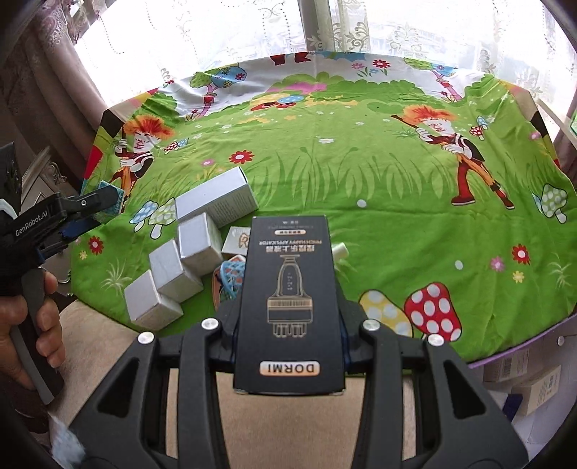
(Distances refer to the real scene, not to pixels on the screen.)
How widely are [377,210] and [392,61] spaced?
471 mm

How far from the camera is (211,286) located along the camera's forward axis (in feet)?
0.66

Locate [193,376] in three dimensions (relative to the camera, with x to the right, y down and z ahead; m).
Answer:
(-0.028, 0.044, 0.048)

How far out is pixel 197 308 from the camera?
191 millimetres

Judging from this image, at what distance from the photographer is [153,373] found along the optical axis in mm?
48

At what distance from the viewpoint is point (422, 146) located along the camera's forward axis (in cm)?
27.0

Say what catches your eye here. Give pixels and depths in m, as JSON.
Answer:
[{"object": "cartoon tablecloth", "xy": [361, 173], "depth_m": 0.252}, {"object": "long black DORMI box", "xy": [289, 289], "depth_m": 0.080}]

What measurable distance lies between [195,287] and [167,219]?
4.88 inches

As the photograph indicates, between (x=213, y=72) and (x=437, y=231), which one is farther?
(x=213, y=72)

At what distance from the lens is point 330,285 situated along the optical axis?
8.1 cm

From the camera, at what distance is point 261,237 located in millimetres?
95

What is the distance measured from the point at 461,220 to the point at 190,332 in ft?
0.86

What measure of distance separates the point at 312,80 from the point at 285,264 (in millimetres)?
513

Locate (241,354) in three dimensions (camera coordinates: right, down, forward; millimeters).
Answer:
(-17, 45, 65)

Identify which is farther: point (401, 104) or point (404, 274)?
point (401, 104)

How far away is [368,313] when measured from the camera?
0.543 feet

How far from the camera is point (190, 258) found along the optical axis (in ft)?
0.60

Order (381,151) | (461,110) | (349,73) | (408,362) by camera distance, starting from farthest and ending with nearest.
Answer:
(349,73) → (461,110) → (381,151) → (408,362)
